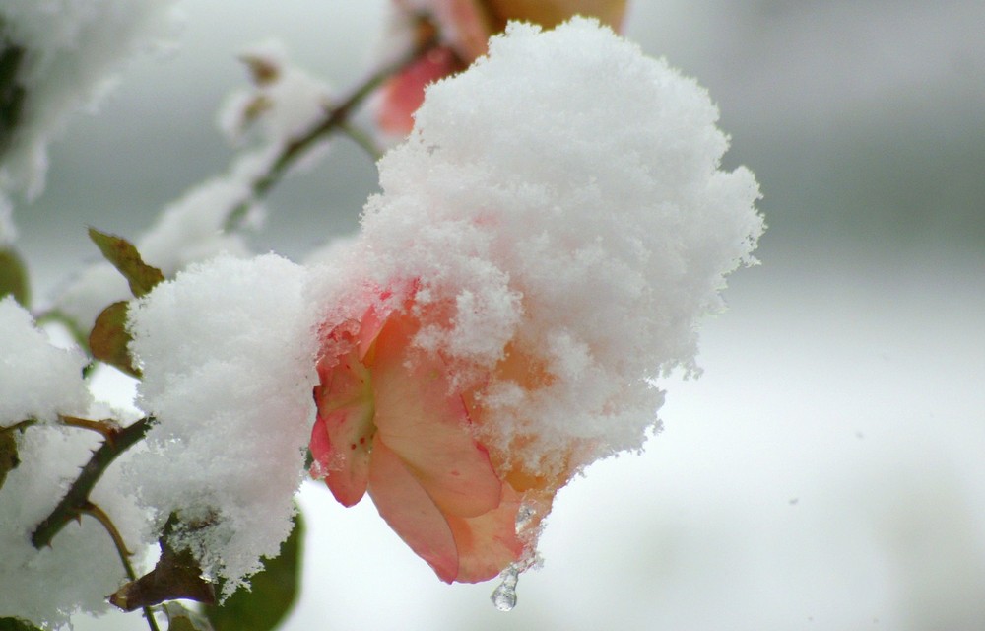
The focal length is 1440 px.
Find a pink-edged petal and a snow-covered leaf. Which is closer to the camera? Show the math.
Pink-edged petal: at (429, 426), depth ≈ 23.6 cm
Snow-covered leaf: at (127, 261), depth ≈ 27.0 cm
Compare the depths: 23.6 < 27.0
Closer to the camera: pink-edged petal
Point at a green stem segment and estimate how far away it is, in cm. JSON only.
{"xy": [89, 481], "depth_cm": 26.2}
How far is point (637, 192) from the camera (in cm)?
24.3
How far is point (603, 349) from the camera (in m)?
0.240
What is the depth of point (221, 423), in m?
0.247
